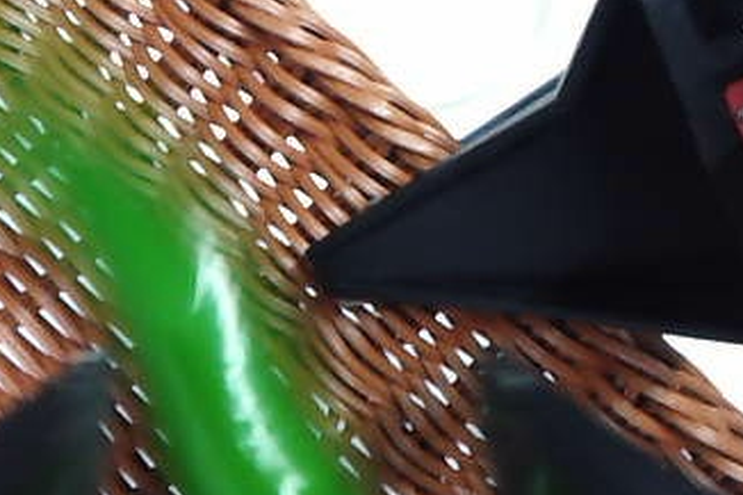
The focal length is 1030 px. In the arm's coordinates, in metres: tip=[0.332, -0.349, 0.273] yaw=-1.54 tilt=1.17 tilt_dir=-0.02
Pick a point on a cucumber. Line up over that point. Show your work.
Cucumber: at (213, 404)
Where the gripper would land: below the picture
Gap right in the picture ≈ -0.009 m
Gap up in the picture ≈ 0.055 m
Picture right, in the arm's axes = (cos(yaw), sin(yaw)) = (cos(-1.54), sin(-1.54)) = (0.031, -1.000)
Picture up, in the arm's axes = (-sin(yaw), cos(yaw)) = (1.000, 0.031)
Move = gap right × picture right + gap up × picture up = -0.009 × (0.031, -1.000) + 0.055 × (1.000, 0.031) = (0.055, 0.011) m
New position = tip + move = (0.332, -0.349) + (0.055, 0.011) = (0.387, -0.338) m
Distance to move = √(0.055² + 0.011²) = 0.056 m
Lined up before moving (within 0.02 m)? 0.056 ≥ 0.02, so no
